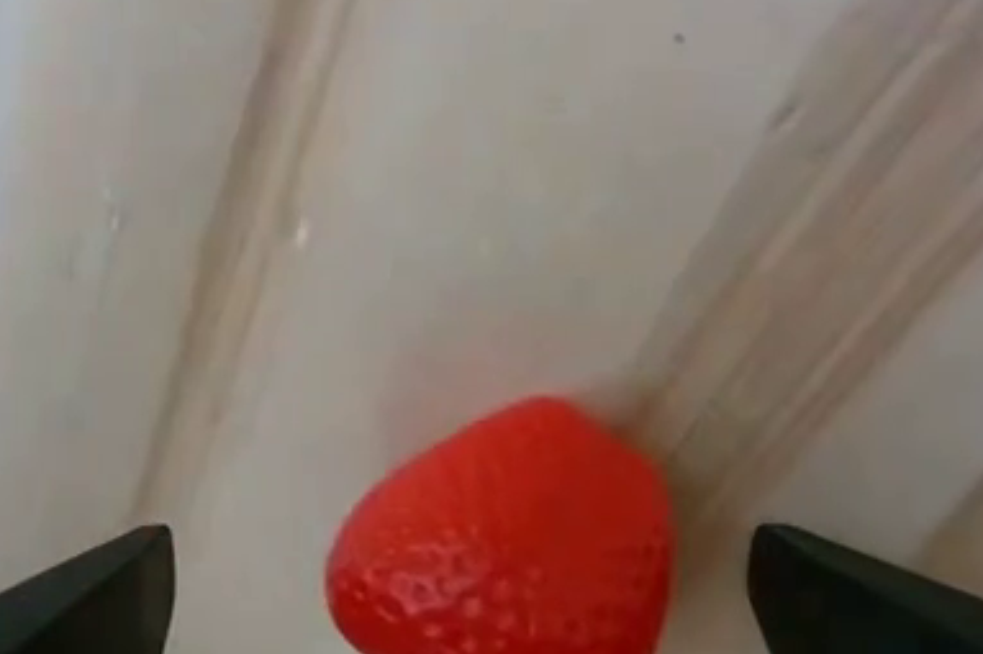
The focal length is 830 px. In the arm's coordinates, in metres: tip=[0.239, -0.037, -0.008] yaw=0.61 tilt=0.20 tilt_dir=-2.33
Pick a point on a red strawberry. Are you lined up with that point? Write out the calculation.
Red strawberry: at (501, 547)
Going straight down, the gripper lands at: (469, 555)
Gap right in the image ≈ 0.005 m
Gap up in the image ≈ 0.012 m
Image right, in the arm's axes = (cos(yaw), sin(yaw)) = (cos(0.61), sin(0.61)) = (0.820, 0.573)
Image up, in the arm's axes = (-sin(yaw), cos(yaw)) = (-0.573, 0.820)
Move = gap right * image right + gap up * image up = 0.005 * (0.820, 0.573) + 0.012 * (-0.573, 0.820) = (-0.003, 0.013) m
New position = tip + move = (0.239, -0.037) + (-0.003, 0.013) = (0.236, -0.024) m
Length of the move = sqrt((-0.003)^2 + 0.013^2) = 0.013 m
Lined up (within 0.02 m)? 0.013 < 0.02, so yes
